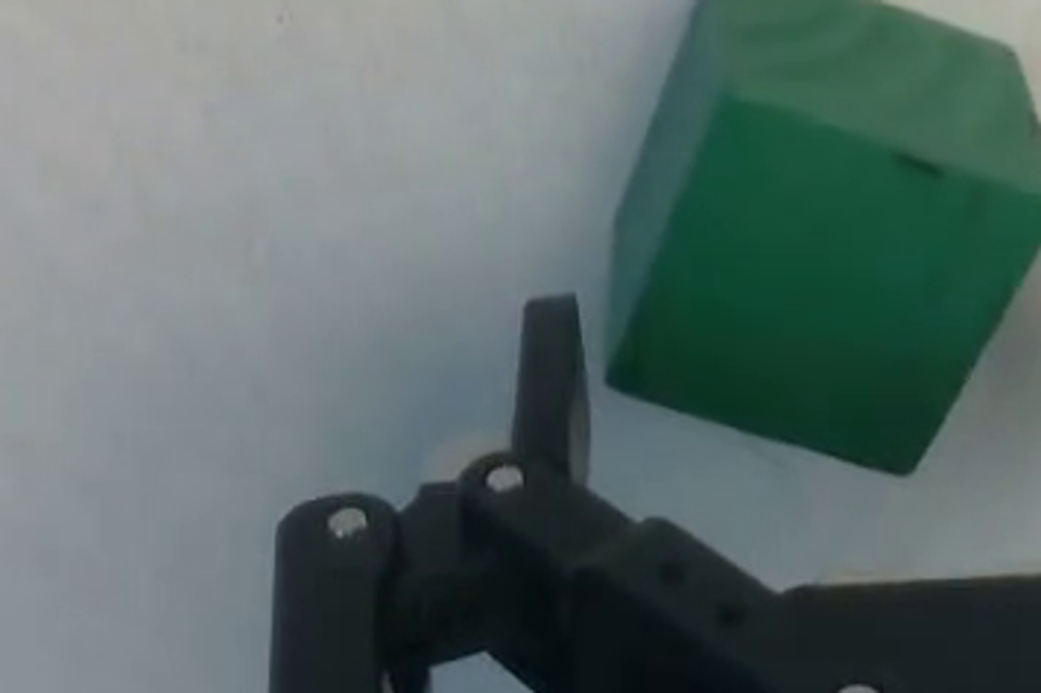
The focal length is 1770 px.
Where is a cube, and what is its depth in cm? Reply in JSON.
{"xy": [831, 211], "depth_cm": 23.1}
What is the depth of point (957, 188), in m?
0.23
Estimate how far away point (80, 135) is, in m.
0.29
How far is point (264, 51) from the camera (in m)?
0.28
